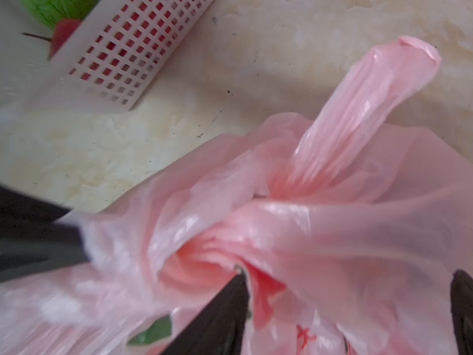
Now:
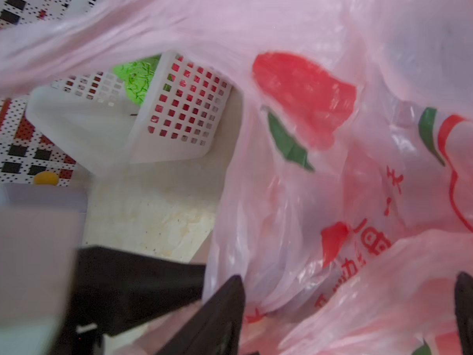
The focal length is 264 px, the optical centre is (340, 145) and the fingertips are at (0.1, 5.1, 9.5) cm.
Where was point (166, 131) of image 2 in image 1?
[90, 74]
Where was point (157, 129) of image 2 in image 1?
[79, 71]
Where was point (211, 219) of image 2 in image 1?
[115, 189]
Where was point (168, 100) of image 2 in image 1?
[104, 42]
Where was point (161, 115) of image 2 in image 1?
[90, 56]
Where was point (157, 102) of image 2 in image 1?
[92, 42]
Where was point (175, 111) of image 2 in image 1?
[108, 55]
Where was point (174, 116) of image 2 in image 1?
[105, 60]
